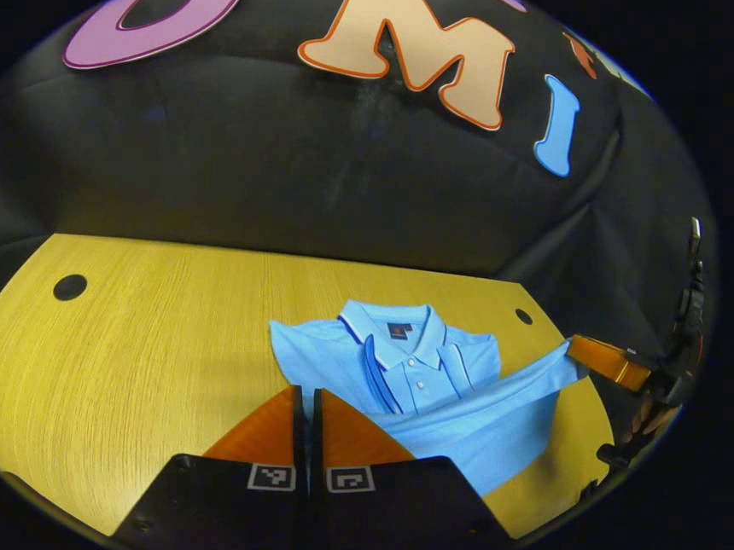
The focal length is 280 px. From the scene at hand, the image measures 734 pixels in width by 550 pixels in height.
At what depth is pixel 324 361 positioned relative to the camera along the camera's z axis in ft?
0.89

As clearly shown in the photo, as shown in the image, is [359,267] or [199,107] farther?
[359,267]

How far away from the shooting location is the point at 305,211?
1.217 ft

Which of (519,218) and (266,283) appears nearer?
(266,283)

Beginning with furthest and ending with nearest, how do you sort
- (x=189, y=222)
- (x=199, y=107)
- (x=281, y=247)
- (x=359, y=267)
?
(x=359, y=267), (x=281, y=247), (x=189, y=222), (x=199, y=107)

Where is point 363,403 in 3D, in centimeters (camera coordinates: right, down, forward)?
(0.2, 14.7, 24.8)

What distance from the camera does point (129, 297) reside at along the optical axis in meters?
0.22

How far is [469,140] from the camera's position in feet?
1.16

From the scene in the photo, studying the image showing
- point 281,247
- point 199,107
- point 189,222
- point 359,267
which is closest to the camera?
point 199,107

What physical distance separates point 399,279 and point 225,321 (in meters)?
0.31

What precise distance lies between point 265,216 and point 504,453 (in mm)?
461

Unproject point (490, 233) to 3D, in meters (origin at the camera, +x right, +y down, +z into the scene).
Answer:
(0.254, -0.095, 0.510)

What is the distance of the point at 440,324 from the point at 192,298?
338mm

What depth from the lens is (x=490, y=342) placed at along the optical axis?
374 millimetres

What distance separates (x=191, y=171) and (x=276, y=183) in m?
0.12

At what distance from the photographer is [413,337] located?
0.37m

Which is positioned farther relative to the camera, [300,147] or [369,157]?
[369,157]

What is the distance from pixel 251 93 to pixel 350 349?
1.193ft

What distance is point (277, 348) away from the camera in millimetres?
255

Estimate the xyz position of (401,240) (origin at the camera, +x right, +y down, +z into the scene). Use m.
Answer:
(0.060, -0.067, 0.462)

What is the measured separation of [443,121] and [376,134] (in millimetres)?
107

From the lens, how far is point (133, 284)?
241 mm

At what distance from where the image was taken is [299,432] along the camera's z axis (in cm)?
9.1
